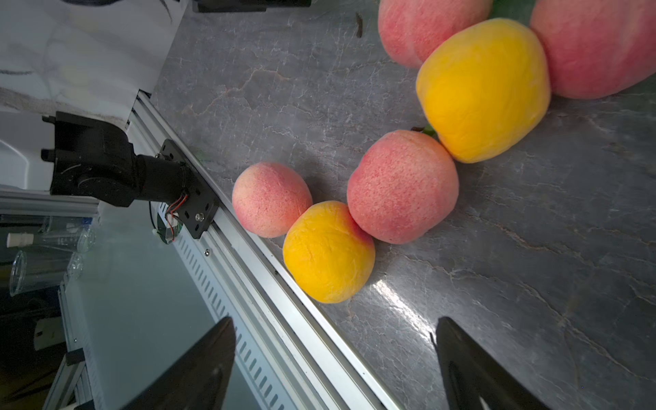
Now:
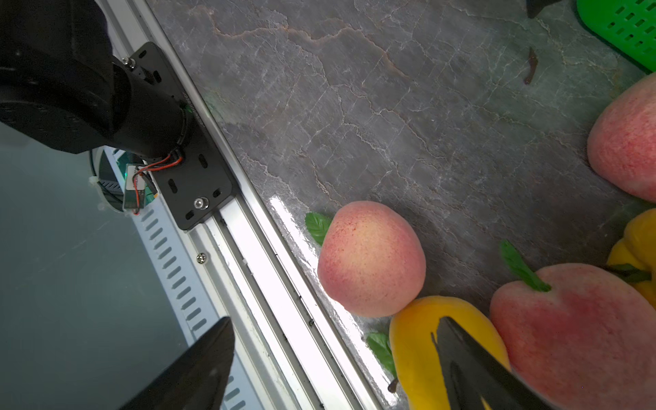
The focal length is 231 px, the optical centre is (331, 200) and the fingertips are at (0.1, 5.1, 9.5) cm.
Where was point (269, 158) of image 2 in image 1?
[232, 172]
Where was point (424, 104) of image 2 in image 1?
[304, 89]
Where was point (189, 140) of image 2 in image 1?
[190, 183]
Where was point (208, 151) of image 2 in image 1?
[199, 185]
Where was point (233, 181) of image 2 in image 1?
[215, 196]
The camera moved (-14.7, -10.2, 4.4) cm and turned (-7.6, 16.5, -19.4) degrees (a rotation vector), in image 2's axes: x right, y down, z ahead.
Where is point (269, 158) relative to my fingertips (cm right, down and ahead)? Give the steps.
Match in image 1: (232, 172)
Lens distortion: small
With the camera's turn undone = (232, 172) rotated by (7.6, -16.5, 19.4) degrees = (160, 80)
Shift in x = 160 - 269 = -109 px
Pixels from centre = 160 - 331 = -171 px
Depth = (focal length * move right - pixels from centre * move ahead) / shift = (231 * (-14.7) - (-171) * 4.4) / (-109) = (-3395.7 - (-752.4)) / (-109) = -2643.3 / (-109) = 24.3 cm
Right of the camera: about -6.5 cm
Down from the camera: about -4.2 cm
From the fingertips = (right, down, depth) - fingertips = (-6.5, -4.2, 24.3) - (0.1, 5.1, 9.5) = (-6.6, -9.3, 14.8) cm
Between the fingers? no
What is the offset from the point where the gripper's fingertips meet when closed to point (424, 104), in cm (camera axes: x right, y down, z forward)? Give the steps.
Match in image 1: (304, 89)
Lens distortion: small
With the camera's turn undone = (304, 89) rotated by (7.6, -16.5, 19.4) degrees = (280, 26)
Shift in x = 280 - 424 = -144 px
Pixels from centre = 280 - 331 = -51 px
Depth = (focal length * move right - pixels from centre * move ahead) / shift = (231 * (-14.7) - (-51) * 4.4) / (-144) = (-3395.7 - (-224.4)) / (-144) = -3171.3 / (-144) = 22.0 cm
Right of the camera: about 8.9 cm
Down from the camera: about -8.6 cm
From the fingertips = (right, down, depth) - fingertips = (8.9, -8.6, 22.0) - (0.1, 5.1, 9.5) = (8.8, -13.7, 12.5) cm
Between the fingers? no
